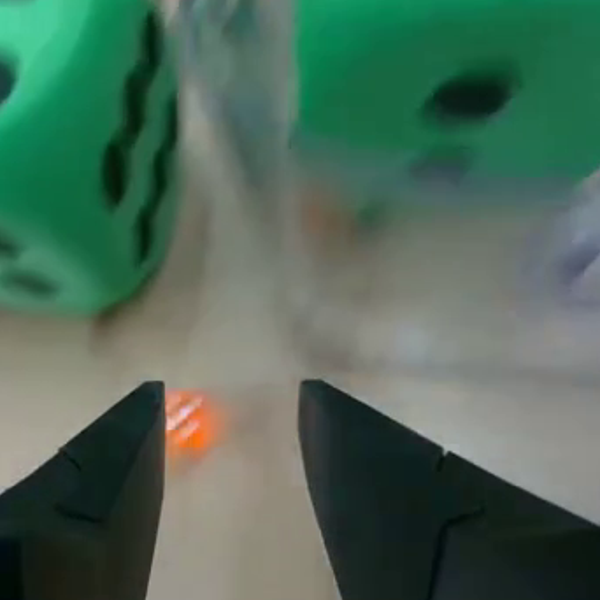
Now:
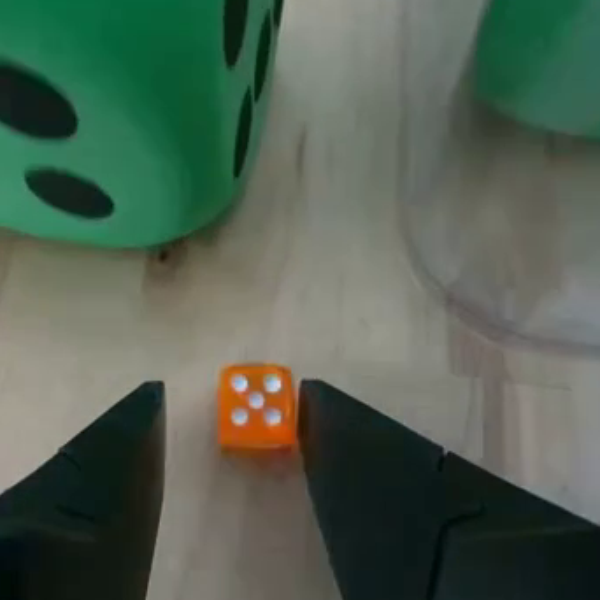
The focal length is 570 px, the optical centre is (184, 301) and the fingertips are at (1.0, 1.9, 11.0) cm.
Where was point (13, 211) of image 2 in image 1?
out of view
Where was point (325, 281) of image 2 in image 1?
[224, 331]
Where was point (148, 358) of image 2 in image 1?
[99, 388]
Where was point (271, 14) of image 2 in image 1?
[162, 157]
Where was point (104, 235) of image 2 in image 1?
[55, 308]
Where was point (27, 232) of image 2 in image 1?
[3, 306]
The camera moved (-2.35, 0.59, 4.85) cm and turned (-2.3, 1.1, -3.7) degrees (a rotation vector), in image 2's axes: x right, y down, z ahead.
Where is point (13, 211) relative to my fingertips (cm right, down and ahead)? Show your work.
Match in image 1: out of view, so can't triangulate
Depth by eye ~ 11.5 cm
Right of the camera = (x - centre x) * depth / focal length = (13 - 184) * 11.5 / 570 = -3.5 cm
Down from the camera = (y - centre y) * depth / focal length = (211 - 301) * 11.5 / 570 = -1.8 cm
Offset = (right, down, depth) - fingertips = (-3.5, -1.8, 11.5) - (1.0, 1.9, 11.0) = (-4.5, -3.7, 0.5) cm
Is that point where the fingertips would close? no
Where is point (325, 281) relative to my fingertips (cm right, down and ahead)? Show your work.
Match in image 1: (224, 331)
Lens distortion: small
Corrected for the turn = (224, 331) rotated by (2.3, -1.1, 3.7) degrees = (212, 310)
Disparity in x = 212 - 325 = -113 px
Pixels from centre = 212 - 184 = 28 px
Depth = (focal length * move right - pixels from centre * move ahead) / disparity = (570 * (-2.35) - 28 * 4.85) / (-113) = (-1339.5 - 135.8) / (-113) = -1475.3 / (-113) = 13.1 cm
Right of the camera = (x - centre x) * depth / focal length = (325 - 184) * 13.1 / 570 = 3.2 cm
Down from the camera = (y - centre y) * depth / focal length = (281 - 301) * 13.1 / 570 = -0.5 cm
Offset = (right, down, depth) - fingertips = (3.2, -0.5, 13.1) - (1.0, 1.9, 11.0) = (2.2, -2.4, 2.1) cm
Is that point where the fingertips would close? no
